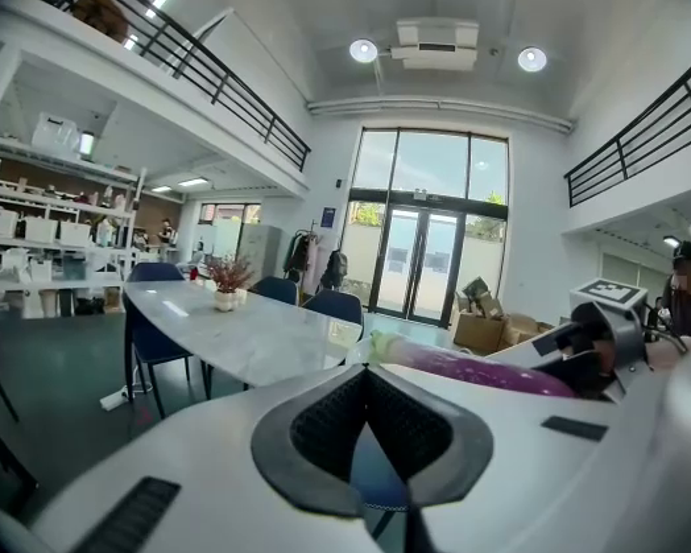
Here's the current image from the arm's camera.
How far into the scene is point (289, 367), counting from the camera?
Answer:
I'd estimate 1.6 ft.
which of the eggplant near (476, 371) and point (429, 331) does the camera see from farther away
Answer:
Point (429, 331) is further away.
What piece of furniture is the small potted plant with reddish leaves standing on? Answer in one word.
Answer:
Table
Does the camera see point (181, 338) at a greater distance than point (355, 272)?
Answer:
Nope.
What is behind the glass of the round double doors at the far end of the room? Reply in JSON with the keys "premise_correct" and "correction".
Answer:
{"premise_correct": false, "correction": "The double doors are rectangular, not round."}
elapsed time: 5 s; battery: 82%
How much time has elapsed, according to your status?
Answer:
The elapsed time is 5 s.
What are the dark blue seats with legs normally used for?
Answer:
They are chairs, normally used for sitting on.
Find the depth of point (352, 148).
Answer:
Roughly 13.8 ft from the viewpoint.
